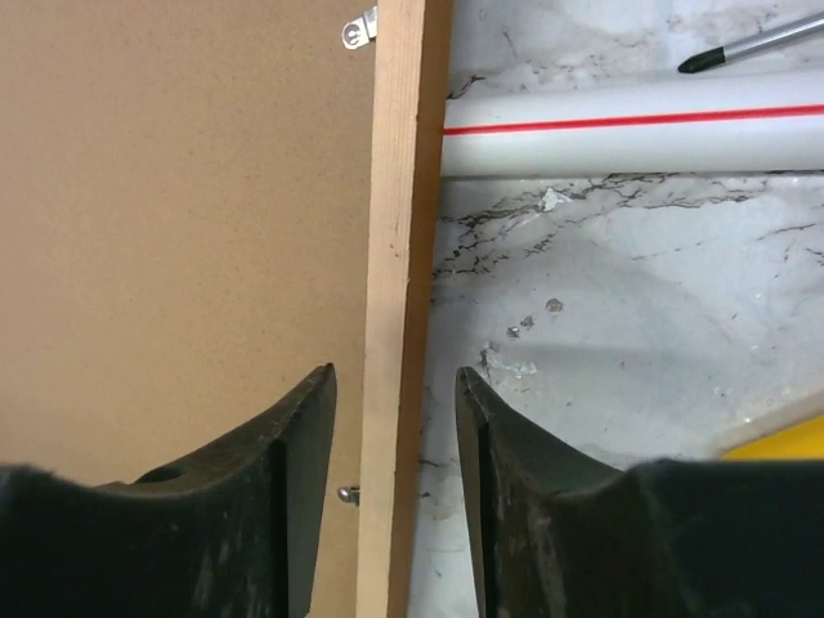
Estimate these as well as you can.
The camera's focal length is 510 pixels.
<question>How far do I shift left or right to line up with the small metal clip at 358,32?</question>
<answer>Left: 0.5 inches</answer>
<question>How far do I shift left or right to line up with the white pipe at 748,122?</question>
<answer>Right: 3.6 inches</answer>
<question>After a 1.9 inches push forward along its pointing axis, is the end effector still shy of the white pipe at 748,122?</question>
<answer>Nope</answer>
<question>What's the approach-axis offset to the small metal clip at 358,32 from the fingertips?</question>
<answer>Roughly 3.4 inches</answer>
